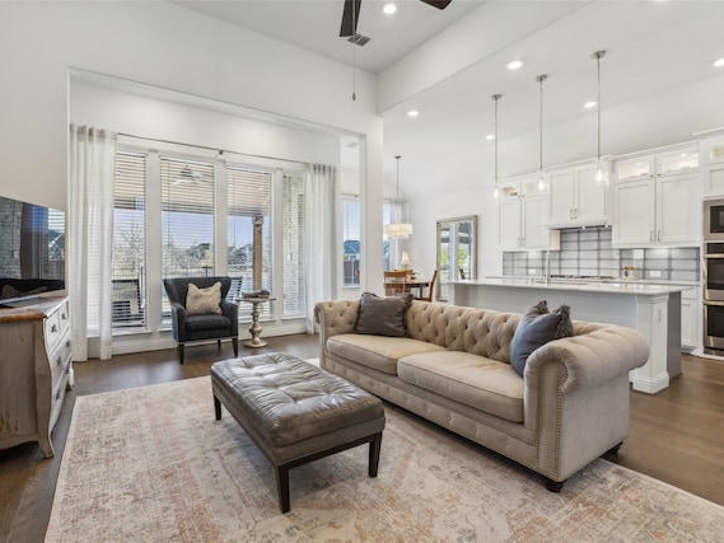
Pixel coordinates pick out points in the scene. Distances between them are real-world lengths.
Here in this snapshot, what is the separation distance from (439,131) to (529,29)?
2.86 meters

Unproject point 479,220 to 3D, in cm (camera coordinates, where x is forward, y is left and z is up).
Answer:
(812, -246, 108)

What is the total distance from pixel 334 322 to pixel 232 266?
2.61 meters

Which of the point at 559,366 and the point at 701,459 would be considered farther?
the point at 701,459

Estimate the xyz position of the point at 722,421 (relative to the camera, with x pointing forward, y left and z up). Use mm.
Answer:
(2929, -2652, -1109)

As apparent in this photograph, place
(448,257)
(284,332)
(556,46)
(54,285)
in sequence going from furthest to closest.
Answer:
(448,257)
(284,332)
(556,46)
(54,285)

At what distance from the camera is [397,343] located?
3.28 meters

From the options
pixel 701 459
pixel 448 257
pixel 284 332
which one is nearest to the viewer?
pixel 701 459

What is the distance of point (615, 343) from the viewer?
7.01 ft

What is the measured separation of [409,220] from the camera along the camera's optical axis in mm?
9894

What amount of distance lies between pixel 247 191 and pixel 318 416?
463cm

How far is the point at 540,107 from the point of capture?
5506 mm

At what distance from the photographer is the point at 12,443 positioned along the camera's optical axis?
7.01 ft

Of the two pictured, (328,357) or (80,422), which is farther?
(328,357)

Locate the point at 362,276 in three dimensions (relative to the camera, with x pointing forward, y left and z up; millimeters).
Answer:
(5448, 10, -73)

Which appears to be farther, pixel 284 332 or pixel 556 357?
pixel 284 332

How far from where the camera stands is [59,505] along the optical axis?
1788 millimetres

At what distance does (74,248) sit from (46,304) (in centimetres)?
202

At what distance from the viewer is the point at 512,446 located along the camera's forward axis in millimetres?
2134

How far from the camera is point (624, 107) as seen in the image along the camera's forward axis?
219 inches

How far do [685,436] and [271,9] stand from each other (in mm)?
5129

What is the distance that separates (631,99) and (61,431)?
24.0ft

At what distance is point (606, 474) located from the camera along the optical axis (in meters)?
2.18
